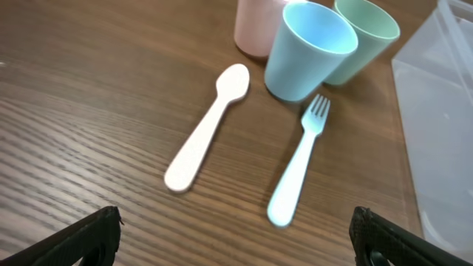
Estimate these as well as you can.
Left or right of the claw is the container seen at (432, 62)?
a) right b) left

a

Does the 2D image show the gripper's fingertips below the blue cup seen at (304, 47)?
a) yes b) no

a

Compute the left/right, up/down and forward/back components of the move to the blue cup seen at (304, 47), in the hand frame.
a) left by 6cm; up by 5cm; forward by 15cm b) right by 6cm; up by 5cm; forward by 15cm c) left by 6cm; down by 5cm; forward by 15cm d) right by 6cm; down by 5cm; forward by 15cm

b

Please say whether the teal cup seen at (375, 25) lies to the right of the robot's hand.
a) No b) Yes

b

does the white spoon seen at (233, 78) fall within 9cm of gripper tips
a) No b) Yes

a

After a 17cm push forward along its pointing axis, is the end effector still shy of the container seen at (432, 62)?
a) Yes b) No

a

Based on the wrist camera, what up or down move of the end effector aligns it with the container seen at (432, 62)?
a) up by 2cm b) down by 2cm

a

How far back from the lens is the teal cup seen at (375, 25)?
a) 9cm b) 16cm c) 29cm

c

